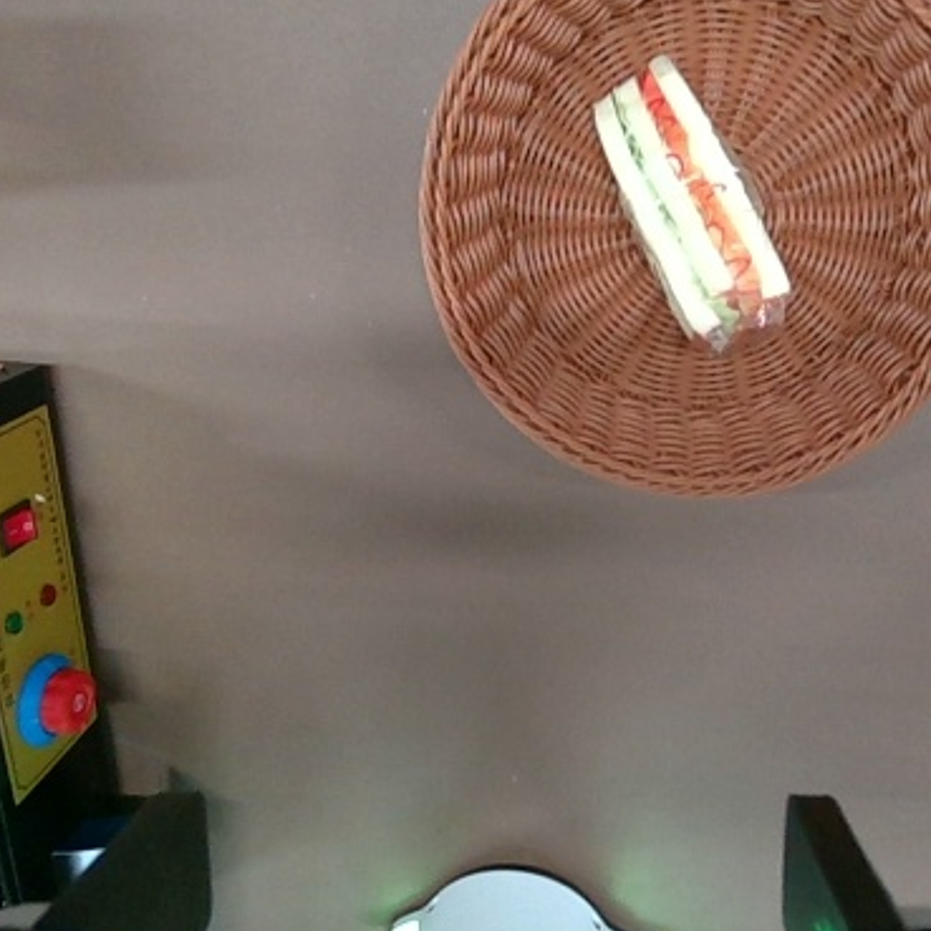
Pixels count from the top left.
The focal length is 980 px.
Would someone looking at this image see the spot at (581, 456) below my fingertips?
no
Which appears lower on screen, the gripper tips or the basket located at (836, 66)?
the gripper tips
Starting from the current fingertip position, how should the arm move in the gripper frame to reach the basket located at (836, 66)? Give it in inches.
6 to the right / 8 up / 14 forward
